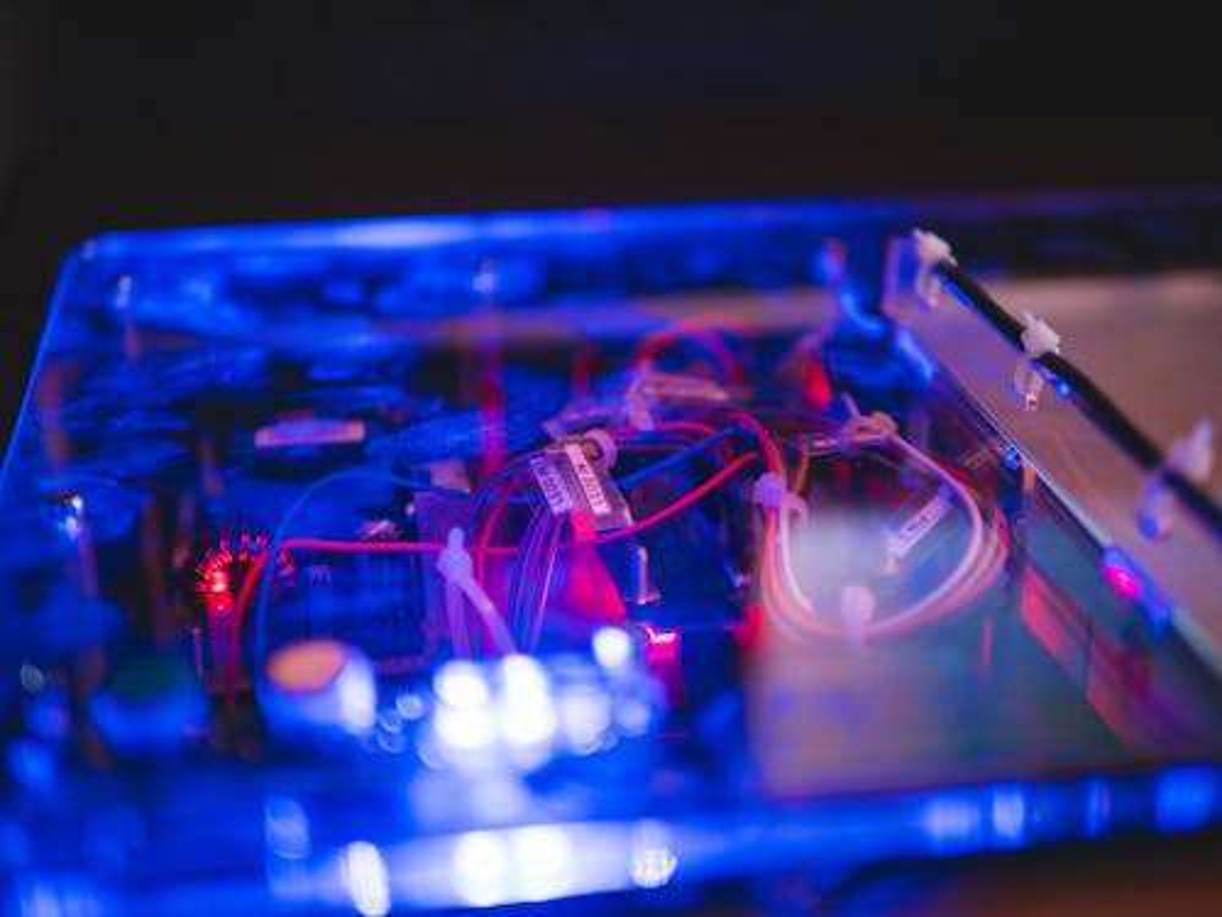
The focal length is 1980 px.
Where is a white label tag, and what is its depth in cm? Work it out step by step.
Pixel: (587, 480)
Endpoints: (570, 443), (604, 514)
Apparent size = sqrt((604 - 570)^2 + (514 - 443)^2) = 79 px
Real size: about 1.8 cm
Distance = focal length * real size / apparent size = 1980 * 1.8 / 79 = 45.1 cm
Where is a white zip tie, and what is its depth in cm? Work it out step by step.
Pixel: (927, 265)
Endpoints: (927, 306), (929, 233)
Apparent size = sqrt((929 - 927)^2 + (306 - 233)^2) = 73 px
Real size: about 2.0 cm
Distance = focal length * real size / apparent size = 1980 * 2.0 / 73 = 54.2 cm
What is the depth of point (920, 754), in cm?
38.4
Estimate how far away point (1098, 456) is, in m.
0.449
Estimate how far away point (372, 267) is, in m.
0.579
